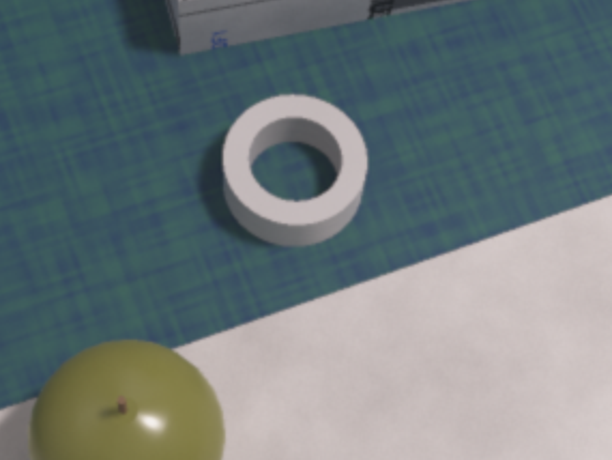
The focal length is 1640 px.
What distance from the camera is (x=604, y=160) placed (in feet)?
1.938

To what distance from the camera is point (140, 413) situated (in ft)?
1.602

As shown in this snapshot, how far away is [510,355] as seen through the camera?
55.9cm

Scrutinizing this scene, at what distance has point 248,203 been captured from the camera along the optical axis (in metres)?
0.556

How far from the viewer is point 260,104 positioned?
1.872 ft

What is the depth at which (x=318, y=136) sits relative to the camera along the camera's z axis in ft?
1.895

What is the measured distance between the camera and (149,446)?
1.595 feet

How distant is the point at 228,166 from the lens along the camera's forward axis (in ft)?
1.839
